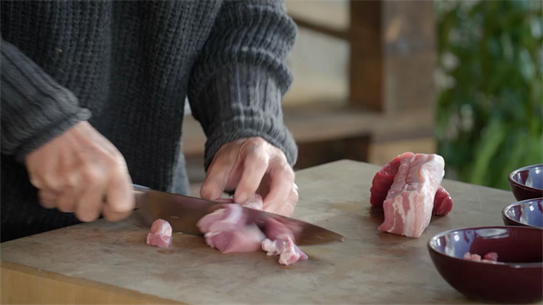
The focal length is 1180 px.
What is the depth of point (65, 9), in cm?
127.5
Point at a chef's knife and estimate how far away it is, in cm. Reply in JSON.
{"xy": [199, 208], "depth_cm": 118.7}
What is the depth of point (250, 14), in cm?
140.3
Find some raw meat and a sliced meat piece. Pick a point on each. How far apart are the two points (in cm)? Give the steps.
Raw meat: at (248, 235), depth ≈ 114.2 cm
Sliced meat piece: at (413, 194), depth ≈ 118.1 cm
Gap across the image ≈ 16.8 cm
Depth gap = 118.1 − 114.2 = 3.9 cm
Straight-line distance = √(gap across the image² + depth gap²) = √(16.8² + 3.9²) = 17.2 cm
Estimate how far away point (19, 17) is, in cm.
127.1
